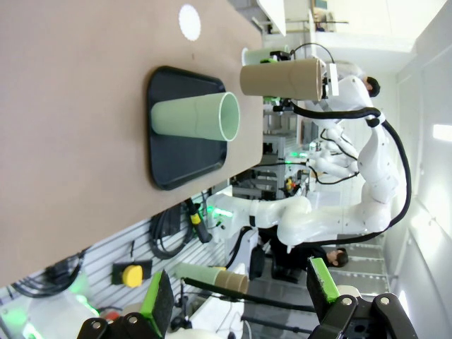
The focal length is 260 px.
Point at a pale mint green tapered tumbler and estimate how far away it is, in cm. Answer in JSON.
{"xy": [209, 116], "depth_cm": 41.5}
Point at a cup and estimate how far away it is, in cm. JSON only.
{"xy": [294, 79], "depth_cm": 45.7}
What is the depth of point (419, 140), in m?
3.206
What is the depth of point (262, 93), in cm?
52.1
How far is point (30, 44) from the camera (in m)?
0.236
